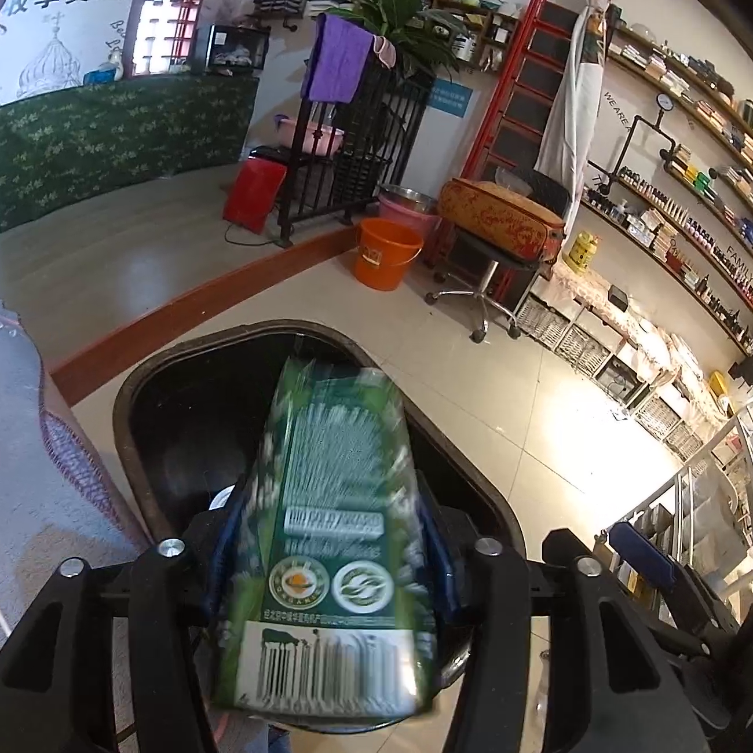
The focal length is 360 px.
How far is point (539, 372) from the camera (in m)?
1.43
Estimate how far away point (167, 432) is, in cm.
28.9
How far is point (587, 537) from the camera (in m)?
0.89
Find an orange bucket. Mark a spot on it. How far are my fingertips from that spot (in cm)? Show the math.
Where the fingertips would meet: at (331, 483), depth: about 13.1 cm
Orange bucket: at (389, 247), depth: about 138.9 cm
Forward = object depth - fingertip depth = 138.9 - 13.1 = 125.8 cm
Right of the fingertips: about 23.7 cm
Down from the fingertips: about -63.1 cm
Total distance = sqrt(forward^2 + right^2 + down^2) = sqrt(125.8^2 + 23.7^2 + (-63.1)^2) = 142.7 cm
